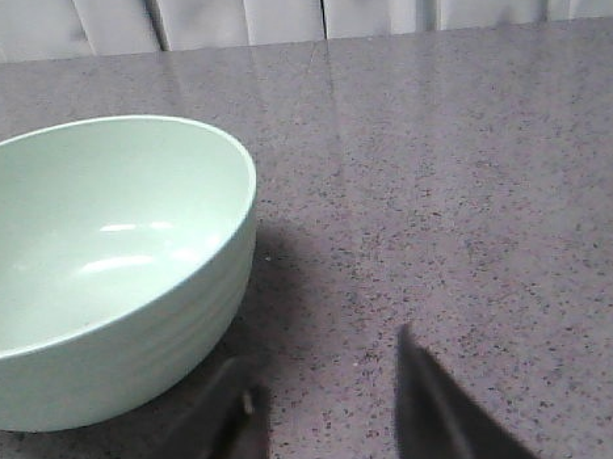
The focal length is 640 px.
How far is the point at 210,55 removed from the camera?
0.75 metres

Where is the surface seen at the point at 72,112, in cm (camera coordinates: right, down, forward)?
(-23.6, -11.9, 66.0)

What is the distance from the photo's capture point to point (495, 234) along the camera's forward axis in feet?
1.35

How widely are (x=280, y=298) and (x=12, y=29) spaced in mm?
586

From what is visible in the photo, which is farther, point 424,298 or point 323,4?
point 323,4

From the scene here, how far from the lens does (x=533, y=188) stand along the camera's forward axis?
1.471 ft

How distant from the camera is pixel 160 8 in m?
0.75

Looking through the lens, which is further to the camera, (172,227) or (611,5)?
(611,5)

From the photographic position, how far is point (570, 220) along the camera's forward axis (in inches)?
16.26

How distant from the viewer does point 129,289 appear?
39.2 centimetres

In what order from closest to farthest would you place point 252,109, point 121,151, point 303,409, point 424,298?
point 303,409 → point 424,298 → point 121,151 → point 252,109

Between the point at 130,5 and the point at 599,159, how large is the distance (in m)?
0.54

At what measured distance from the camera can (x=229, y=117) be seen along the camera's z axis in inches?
23.87

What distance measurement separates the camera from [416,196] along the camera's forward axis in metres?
0.46

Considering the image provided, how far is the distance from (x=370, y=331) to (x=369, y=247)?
76mm

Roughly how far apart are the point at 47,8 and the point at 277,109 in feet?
1.13

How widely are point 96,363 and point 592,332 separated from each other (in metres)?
0.24

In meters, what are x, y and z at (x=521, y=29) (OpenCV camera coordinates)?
(0.230, -0.214, 0.691)

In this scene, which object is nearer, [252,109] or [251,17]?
[252,109]

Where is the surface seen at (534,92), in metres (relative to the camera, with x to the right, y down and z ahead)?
(0.201, -0.120, 0.567)

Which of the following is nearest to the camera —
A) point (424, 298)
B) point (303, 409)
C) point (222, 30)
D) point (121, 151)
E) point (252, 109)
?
point (303, 409)

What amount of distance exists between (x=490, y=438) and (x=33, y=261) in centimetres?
36.4

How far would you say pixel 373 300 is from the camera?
1.236ft
